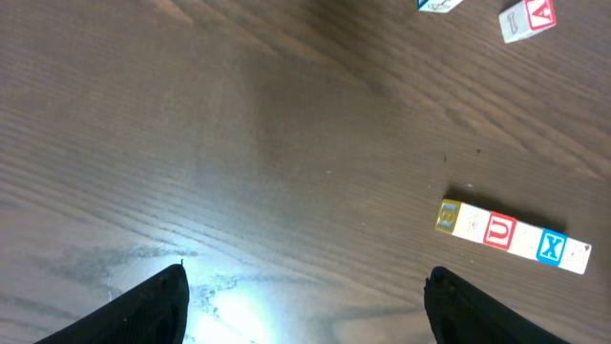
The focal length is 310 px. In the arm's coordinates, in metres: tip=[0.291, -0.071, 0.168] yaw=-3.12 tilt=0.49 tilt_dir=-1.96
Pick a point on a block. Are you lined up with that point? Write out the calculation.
Block: pixel (529, 17)
Where the gripper would land: (263, 210)
Gap right in the picture ~ 0.235 m
Gap up in the picture ~ 0.174 m
Picture right, in the arm's axes = (cos(yaw), sin(yaw)) = (cos(-3.12), sin(-3.12)) = (-1.000, -0.022)
Picture up, in the arm's axes = (-sin(yaw), cos(yaw)) = (0.022, -1.000)
Move = gap right * picture right + gap up * picture up = 0.235 * (-1.000, -0.022) + 0.174 * (0.022, -1.000) = (-0.231, -0.179) m
New position = tip + move = (0.291, -0.071) + (-0.231, -0.179) = (0.060, -0.250) m
Distance to move = sqrt((-0.231)**2 + (-0.179)**2) = 0.292 m
Lined up (within 0.02 m)? 0.292 >= 0.02, so no
